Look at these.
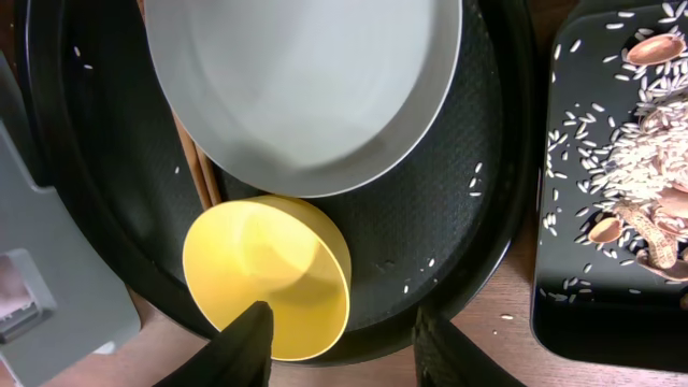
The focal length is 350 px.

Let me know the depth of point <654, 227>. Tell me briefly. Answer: Estimated at 18.7 centimeters.
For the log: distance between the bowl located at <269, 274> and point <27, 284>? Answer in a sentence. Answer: It's about 19.5 centimeters.
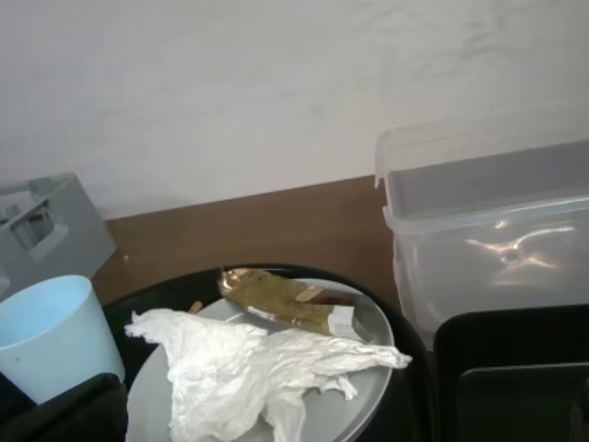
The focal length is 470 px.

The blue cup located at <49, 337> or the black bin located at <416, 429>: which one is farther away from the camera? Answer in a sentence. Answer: The blue cup is the more distant one.
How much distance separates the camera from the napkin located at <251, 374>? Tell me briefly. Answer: Close to 33.4 centimeters.
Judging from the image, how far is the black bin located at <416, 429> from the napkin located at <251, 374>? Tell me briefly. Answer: Best guess: 12.2 centimeters.
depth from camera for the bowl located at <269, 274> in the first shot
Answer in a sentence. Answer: It's about 27.9 centimeters away.
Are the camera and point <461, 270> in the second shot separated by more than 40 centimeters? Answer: no
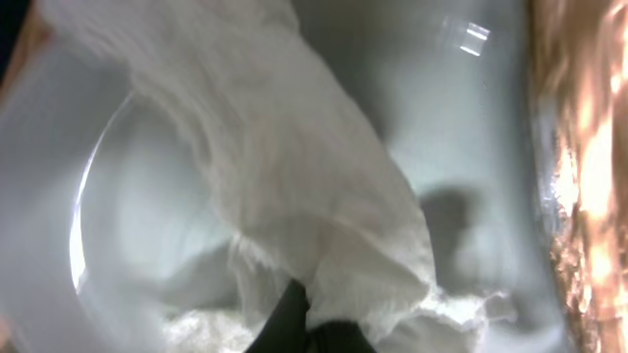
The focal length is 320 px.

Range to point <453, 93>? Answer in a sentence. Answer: The depth is 7.9 centimeters.
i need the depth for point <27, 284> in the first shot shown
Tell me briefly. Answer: Somewhere near 27.8 centimeters.
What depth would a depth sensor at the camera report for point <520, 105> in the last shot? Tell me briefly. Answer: Around 8.0 centimeters.
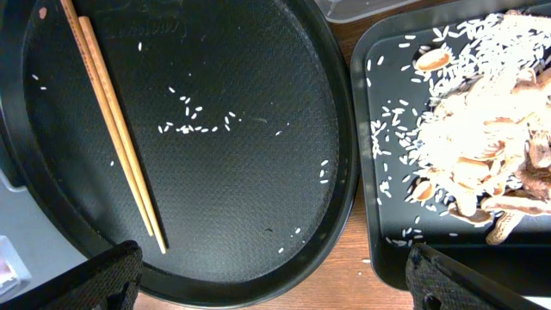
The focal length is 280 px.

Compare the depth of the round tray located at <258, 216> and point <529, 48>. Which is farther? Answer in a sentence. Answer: The round tray located at <258, 216> is further.
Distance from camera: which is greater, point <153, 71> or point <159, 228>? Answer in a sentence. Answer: Point <159, 228> is the more distant one.
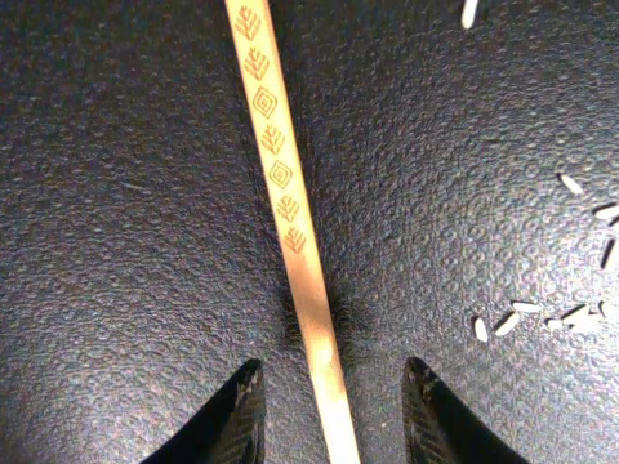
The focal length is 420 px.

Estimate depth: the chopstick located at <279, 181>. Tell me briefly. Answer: Somewhere near 8.9 centimeters.
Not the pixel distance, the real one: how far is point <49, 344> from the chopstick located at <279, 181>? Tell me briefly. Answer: Straight line: 7.0 centimeters.
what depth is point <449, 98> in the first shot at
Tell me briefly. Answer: 19.8 centimeters from the camera.
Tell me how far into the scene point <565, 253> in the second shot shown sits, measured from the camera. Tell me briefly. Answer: Somewhere near 27.8 centimeters.
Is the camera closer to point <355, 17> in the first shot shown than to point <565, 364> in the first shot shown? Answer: yes
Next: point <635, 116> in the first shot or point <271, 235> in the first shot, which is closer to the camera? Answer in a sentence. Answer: Point <635, 116> in the first shot is closest.
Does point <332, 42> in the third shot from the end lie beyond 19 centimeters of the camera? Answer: no
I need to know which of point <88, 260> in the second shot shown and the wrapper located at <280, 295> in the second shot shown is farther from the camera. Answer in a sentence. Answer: My answer is point <88, 260> in the second shot shown.
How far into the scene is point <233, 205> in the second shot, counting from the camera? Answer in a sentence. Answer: I'd estimate 64.5 centimeters.
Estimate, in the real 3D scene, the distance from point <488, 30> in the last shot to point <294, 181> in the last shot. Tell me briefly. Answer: 5.0 centimeters or so.
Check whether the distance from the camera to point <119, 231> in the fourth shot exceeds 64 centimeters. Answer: no
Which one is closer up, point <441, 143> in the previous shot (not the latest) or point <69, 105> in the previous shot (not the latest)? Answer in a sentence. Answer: Point <441, 143> in the previous shot (not the latest) is in front.
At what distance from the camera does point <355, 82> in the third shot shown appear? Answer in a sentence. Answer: Point <355, 82> in the third shot shown sits about 7.9 centimeters away.
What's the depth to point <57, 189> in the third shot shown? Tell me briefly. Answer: Estimated at 9.0 centimeters.
